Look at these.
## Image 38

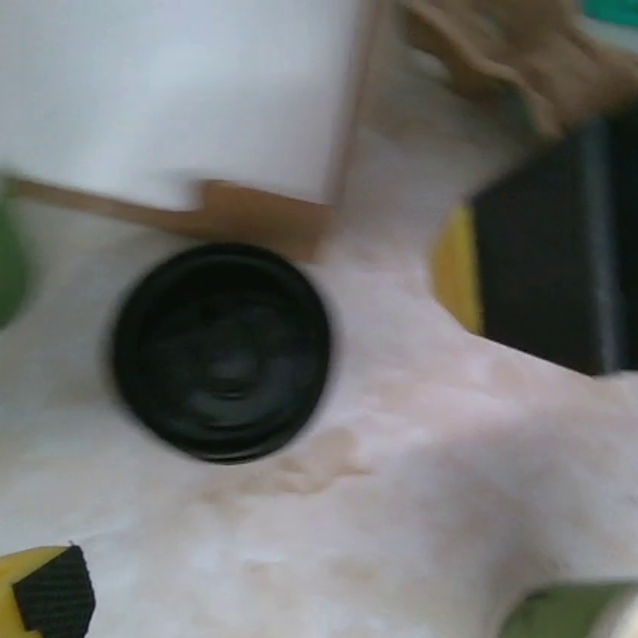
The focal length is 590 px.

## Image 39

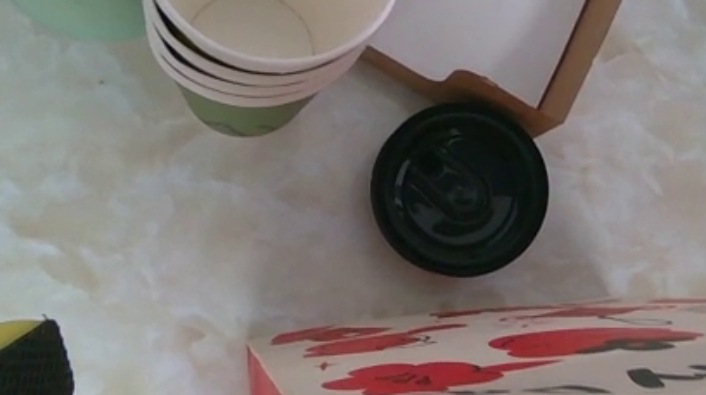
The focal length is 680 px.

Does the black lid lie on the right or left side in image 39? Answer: Right
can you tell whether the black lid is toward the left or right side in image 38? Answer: Left
